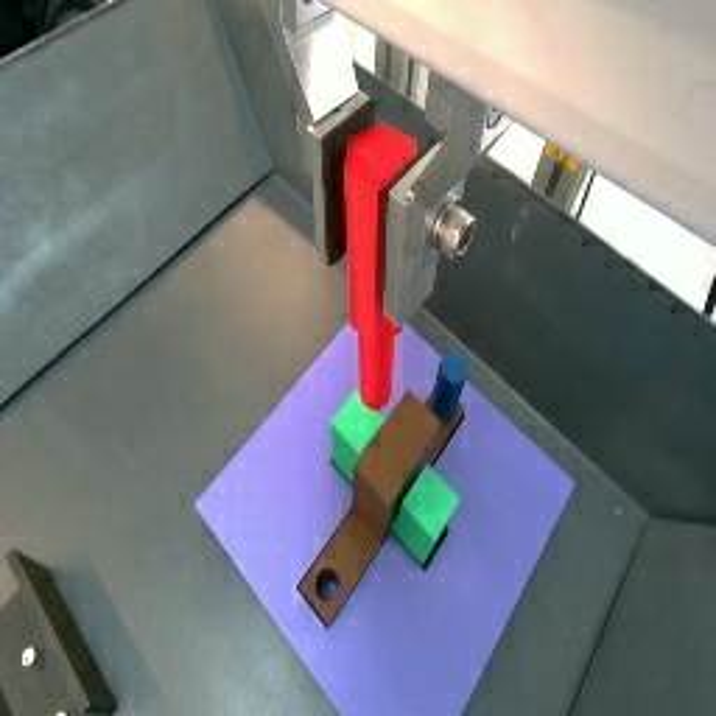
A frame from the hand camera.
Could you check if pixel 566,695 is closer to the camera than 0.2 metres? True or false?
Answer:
false
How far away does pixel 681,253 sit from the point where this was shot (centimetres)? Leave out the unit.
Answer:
55.3
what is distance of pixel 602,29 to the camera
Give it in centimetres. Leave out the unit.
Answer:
5.8
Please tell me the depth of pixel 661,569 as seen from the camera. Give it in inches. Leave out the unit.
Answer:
14.7
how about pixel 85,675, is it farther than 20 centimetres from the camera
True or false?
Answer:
true
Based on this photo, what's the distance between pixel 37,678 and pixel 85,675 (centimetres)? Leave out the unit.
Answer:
5.7
